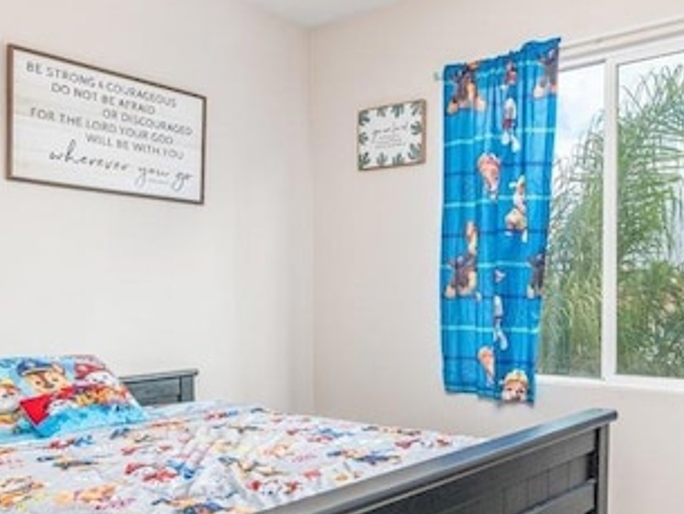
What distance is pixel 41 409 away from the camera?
2533mm

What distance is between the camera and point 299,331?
4069 millimetres

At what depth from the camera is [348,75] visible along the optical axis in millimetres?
3962

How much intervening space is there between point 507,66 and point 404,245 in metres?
0.98

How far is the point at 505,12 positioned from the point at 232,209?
5.26ft

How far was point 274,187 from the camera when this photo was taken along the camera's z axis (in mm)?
3966

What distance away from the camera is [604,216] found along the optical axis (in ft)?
10.3

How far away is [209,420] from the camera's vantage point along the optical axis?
273cm

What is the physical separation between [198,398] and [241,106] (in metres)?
1.46

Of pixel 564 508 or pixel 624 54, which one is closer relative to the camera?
pixel 564 508

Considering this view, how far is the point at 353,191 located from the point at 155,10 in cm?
131

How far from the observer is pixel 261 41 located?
12.8ft

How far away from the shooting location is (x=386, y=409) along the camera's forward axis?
3.75 m

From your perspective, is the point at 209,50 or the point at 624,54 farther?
the point at 209,50

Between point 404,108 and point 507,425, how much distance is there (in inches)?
62.4

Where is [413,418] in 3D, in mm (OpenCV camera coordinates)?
(349, 779, 3628)

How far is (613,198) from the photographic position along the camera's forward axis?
10.2ft

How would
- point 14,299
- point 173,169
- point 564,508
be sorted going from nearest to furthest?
point 564,508 → point 14,299 → point 173,169

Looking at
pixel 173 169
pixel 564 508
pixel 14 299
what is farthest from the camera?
pixel 173 169

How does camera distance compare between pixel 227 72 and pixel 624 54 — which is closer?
pixel 624 54

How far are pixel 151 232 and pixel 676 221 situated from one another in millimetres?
2226

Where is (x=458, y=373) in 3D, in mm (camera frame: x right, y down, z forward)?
(534, 530, 3412)

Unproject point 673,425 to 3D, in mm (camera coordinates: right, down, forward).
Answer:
(1268, 640, 2841)
